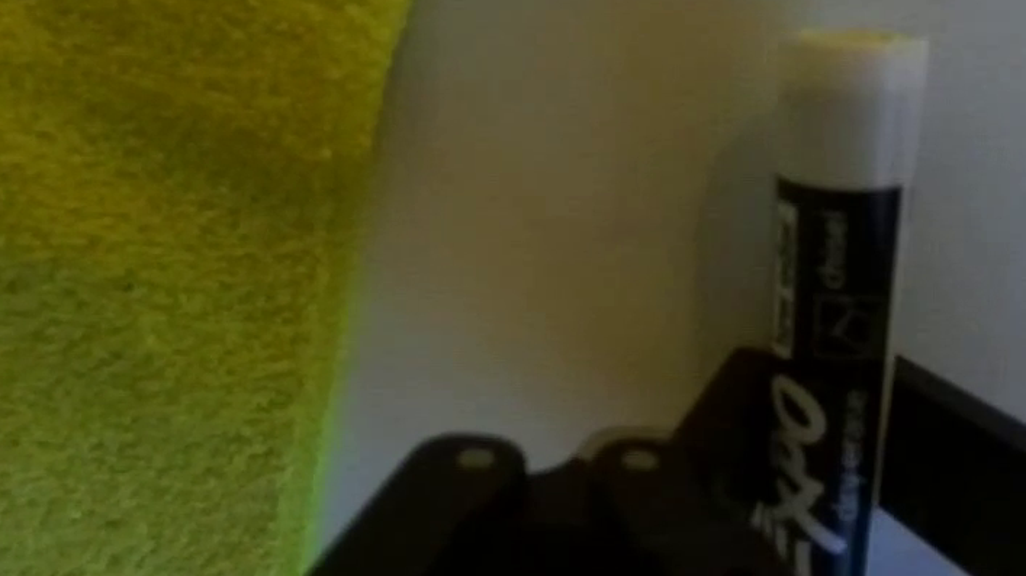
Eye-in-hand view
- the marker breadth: 0.6 in.
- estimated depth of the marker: 5.2 in.
